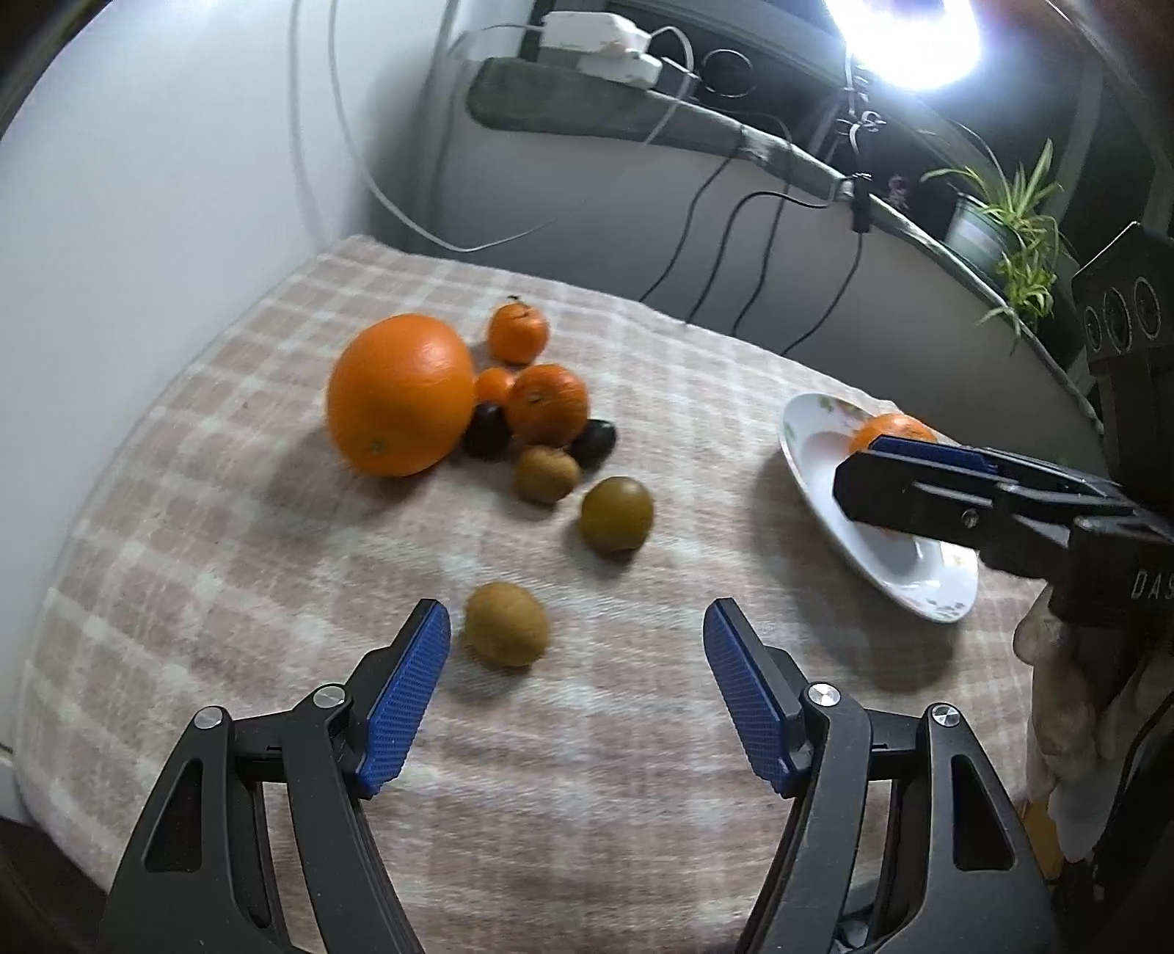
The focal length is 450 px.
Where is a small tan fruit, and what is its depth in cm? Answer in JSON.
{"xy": [507, 627], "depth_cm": 13.1}
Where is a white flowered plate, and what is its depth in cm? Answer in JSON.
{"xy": [931, 577], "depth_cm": 21.8}
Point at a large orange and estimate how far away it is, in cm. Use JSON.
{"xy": [401, 382], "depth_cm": 15.1}
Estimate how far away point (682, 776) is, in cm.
13.0
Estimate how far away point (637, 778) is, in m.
0.13
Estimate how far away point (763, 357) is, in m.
0.36
